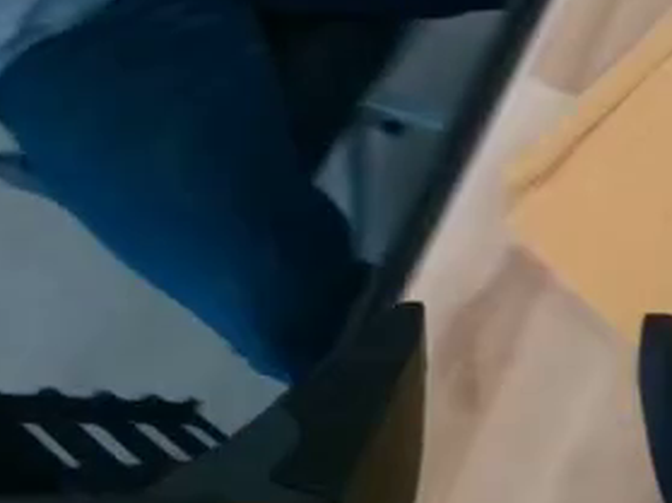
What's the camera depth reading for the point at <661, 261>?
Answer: Judging by eye, the point at <661, 261> is 286 mm from the camera.
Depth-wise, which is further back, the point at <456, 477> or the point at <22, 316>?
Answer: Of the two, the point at <456, 477> and the point at <22, 316>, the farther is the point at <22, 316>.
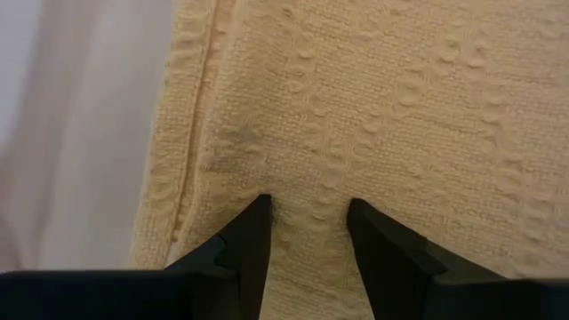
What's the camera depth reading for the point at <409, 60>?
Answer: Judging by eye, the point at <409, 60> is 105 mm from the camera.
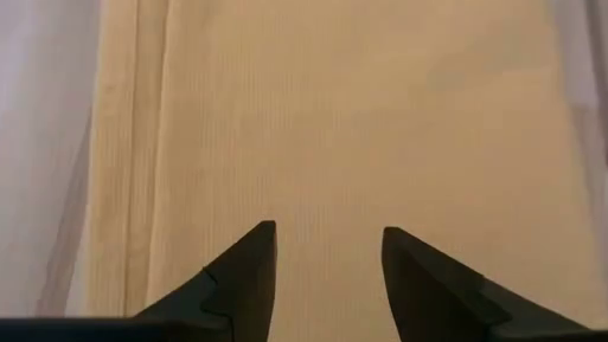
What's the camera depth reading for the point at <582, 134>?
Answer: Judging by eye, the point at <582, 134> is 166 mm from the camera.
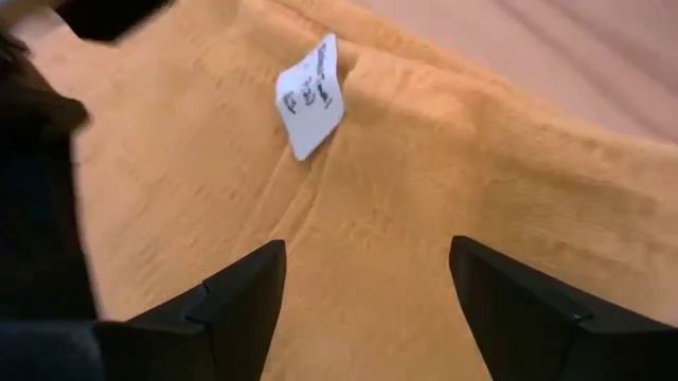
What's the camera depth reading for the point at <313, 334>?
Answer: Judging by eye, the point at <313, 334> is 122 mm from the camera.
